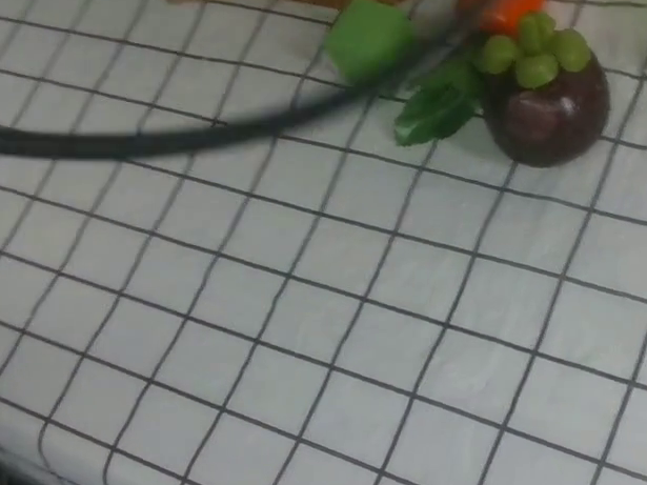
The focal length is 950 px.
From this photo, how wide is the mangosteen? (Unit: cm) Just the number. 5.9
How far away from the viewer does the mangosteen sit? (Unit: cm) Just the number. 44.5
